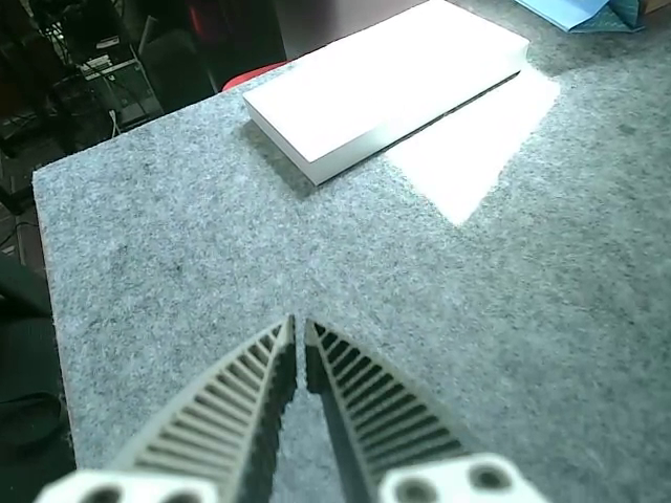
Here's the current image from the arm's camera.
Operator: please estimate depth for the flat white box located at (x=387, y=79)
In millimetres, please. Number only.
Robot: 340
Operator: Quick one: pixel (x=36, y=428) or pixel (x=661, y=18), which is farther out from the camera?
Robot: pixel (x=36, y=428)
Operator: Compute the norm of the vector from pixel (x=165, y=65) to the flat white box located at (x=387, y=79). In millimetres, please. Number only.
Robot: 1622
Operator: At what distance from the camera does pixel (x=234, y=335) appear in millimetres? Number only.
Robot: 255
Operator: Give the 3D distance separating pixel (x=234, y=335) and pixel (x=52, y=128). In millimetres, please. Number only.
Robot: 1575
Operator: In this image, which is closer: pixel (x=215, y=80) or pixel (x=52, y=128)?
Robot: pixel (x=215, y=80)
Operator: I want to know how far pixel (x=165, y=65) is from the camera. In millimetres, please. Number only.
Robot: 1720
